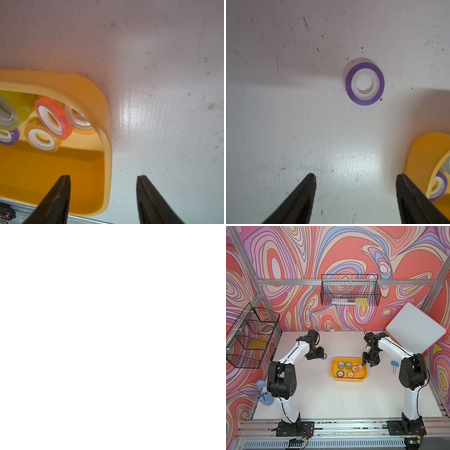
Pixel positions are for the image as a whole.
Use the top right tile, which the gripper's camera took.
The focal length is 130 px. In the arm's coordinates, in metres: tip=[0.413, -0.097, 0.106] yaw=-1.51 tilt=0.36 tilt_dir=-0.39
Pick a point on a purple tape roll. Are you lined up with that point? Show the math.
Purple tape roll: at (365, 83)
Spot straight below the gripper: (344, 137)
Offset right in the picture ~ 0.031 m
Offset up in the picture ~ 0.073 m
Picture right, in the arm's axes = (cos(yaw), sin(yaw)) = (cos(-1.51), sin(-1.51)) = (0.061, -0.998)
Picture up, in the arm's axes = (-sin(yaw), cos(yaw)) = (0.998, 0.061)
Move = offset right * picture right + offset up * picture up = 0.031 * (0.061, -0.998) + 0.073 * (0.998, 0.061) = (0.075, -0.026) m
Goal = tip + move = (0.413, -0.097) + (0.075, -0.026) = (0.488, -0.123) m
Distance to move = sqrt(0.075**2 + (-0.026)**2) = 0.079 m
Lined up (within 0.02 m)? 0.079 >= 0.02, so no
